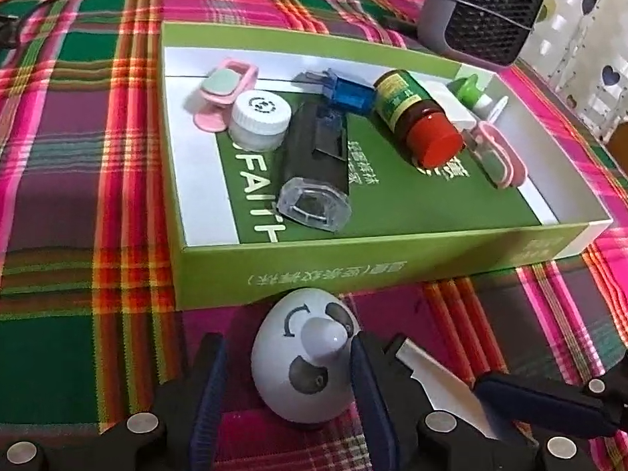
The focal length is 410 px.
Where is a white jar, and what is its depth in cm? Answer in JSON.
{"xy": [261, 111], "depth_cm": 17.9}
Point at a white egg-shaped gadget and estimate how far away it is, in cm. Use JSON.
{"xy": [307, 372], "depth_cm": 11.4}
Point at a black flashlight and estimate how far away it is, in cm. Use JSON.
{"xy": [314, 158], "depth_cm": 16.3}
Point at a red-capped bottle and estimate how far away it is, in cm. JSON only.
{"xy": [414, 111], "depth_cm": 20.3}
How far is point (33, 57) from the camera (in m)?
0.200
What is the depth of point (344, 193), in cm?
15.9
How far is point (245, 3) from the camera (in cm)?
31.0
